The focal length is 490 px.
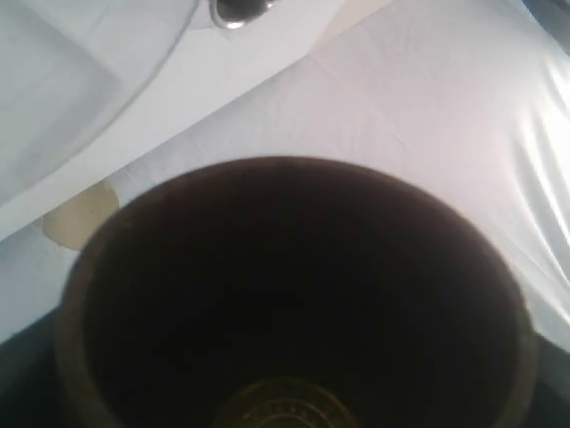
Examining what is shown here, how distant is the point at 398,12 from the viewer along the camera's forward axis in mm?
1335

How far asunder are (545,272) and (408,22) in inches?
28.63

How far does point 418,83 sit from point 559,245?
1.702 feet

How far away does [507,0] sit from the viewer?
57.79 inches

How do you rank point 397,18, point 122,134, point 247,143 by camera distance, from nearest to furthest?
1. point 122,134
2. point 247,143
3. point 397,18

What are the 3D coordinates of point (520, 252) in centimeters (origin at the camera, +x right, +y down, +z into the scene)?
(56.0, 9.0, 119.7)

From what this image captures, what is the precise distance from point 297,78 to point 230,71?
0.374m

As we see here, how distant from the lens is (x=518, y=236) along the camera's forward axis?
1210 millimetres

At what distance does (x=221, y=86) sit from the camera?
2.567 ft

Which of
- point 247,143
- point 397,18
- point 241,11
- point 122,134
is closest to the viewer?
point 241,11

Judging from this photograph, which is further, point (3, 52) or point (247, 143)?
point (247, 143)

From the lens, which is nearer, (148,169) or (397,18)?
(148,169)

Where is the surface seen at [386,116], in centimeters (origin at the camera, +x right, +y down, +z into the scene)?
(24.6, -23.7, 119.6)

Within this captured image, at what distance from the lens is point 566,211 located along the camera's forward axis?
122.9 cm

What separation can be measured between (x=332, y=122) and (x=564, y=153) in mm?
641

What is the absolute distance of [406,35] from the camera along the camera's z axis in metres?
1.312

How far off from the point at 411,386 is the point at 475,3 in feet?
5.118

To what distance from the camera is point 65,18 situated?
1.080ft

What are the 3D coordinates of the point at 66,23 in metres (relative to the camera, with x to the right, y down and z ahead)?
(-0.150, -0.131, 0.334)

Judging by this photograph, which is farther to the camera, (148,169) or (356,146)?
(356,146)

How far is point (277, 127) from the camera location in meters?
1.027

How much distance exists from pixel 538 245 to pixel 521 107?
398 mm

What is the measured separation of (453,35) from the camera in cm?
136.3
